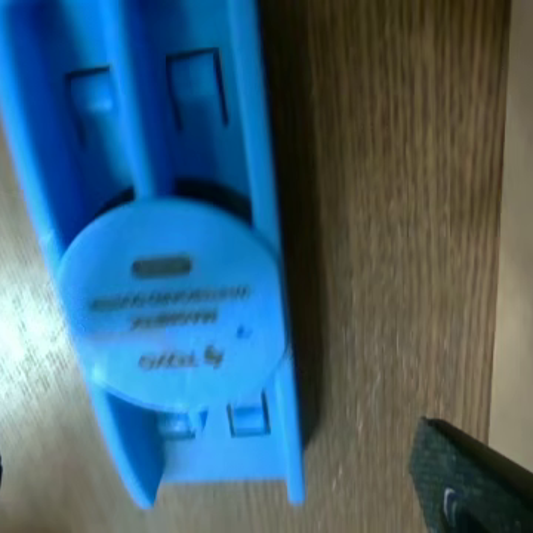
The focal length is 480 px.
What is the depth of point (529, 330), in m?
0.112
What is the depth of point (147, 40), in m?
0.098
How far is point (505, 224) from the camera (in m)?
0.118
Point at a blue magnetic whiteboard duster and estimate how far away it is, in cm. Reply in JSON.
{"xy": [129, 76], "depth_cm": 9.1}
